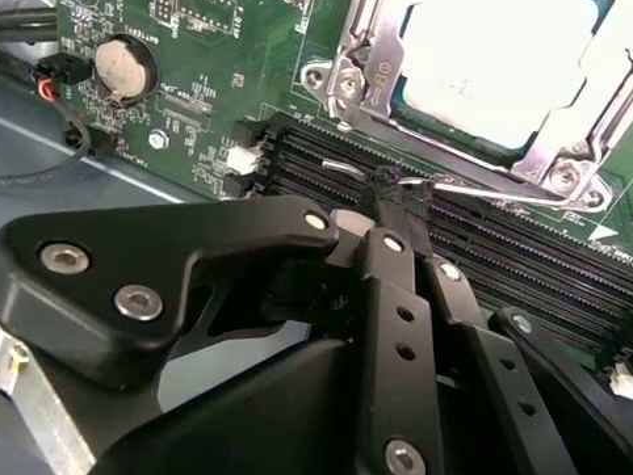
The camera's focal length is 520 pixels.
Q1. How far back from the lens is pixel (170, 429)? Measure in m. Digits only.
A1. 0.062

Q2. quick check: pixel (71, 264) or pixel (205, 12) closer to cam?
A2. pixel (71, 264)

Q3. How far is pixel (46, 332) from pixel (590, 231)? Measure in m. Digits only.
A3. 0.152

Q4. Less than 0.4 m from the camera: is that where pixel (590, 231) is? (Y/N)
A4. Y

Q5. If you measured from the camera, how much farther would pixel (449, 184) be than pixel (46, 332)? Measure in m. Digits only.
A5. 0.097

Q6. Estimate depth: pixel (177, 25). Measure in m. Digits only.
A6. 0.173

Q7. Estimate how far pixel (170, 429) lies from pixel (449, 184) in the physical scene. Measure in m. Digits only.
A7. 0.127

